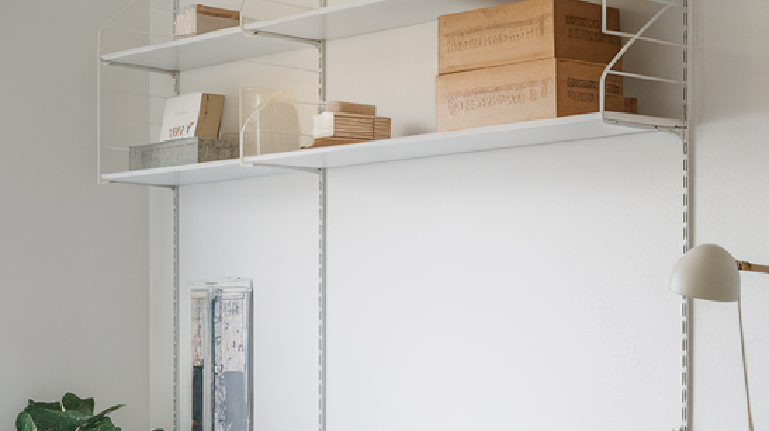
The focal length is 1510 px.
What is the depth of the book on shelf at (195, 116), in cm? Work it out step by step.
Edge pixels: (162, 117), (221, 117)
Actual span ≈ 16.0 cm
Span in the image = 221 − 162 = 59 px
Distance from the camera = focal length × actual span ÷ span in the image = 1510 × 16.0 ÷ 59 = 409.5 cm
